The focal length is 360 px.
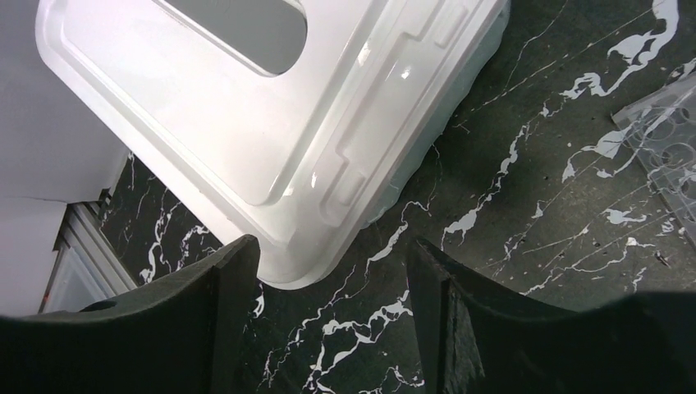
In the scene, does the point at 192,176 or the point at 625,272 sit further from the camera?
the point at 625,272

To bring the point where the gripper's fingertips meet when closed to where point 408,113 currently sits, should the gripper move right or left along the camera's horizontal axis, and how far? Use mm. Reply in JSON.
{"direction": "right", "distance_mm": 31}

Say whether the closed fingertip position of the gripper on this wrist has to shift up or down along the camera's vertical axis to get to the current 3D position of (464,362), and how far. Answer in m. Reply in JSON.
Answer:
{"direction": "down", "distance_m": 0.018}

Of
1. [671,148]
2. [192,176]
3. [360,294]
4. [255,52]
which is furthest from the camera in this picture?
[360,294]

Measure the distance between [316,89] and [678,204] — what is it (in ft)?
0.765

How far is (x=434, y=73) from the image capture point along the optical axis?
0.135 meters

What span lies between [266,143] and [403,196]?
162 millimetres

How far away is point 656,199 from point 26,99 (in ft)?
1.969

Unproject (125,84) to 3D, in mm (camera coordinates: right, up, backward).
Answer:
(-133, 69, -210)

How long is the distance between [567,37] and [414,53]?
17.1cm

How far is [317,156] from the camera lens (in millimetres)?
156

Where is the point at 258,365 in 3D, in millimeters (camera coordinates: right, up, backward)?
(-99, -181, -389)

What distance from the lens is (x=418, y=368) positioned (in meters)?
0.305

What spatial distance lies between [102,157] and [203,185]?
0.436m

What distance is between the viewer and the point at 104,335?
0.178 ft

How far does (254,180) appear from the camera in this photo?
17.0 cm

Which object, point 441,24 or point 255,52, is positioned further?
point 255,52

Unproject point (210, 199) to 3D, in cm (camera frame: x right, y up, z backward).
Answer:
(-7.2, 0.1, -18.6)

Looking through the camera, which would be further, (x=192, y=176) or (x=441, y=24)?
(x=192, y=176)

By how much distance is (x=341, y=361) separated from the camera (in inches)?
13.38

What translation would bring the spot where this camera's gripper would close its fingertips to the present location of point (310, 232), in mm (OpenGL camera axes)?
(-10, 3, -15)

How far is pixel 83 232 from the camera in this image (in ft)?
1.785

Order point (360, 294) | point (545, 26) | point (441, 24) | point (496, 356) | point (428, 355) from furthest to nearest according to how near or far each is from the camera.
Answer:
point (360, 294) → point (545, 26) → point (441, 24) → point (428, 355) → point (496, 356)

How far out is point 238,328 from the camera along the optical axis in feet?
0.398

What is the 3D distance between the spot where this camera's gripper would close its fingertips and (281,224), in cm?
3.2

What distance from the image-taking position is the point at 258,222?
17.7 centimetres

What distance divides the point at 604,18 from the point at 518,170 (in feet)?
0.362
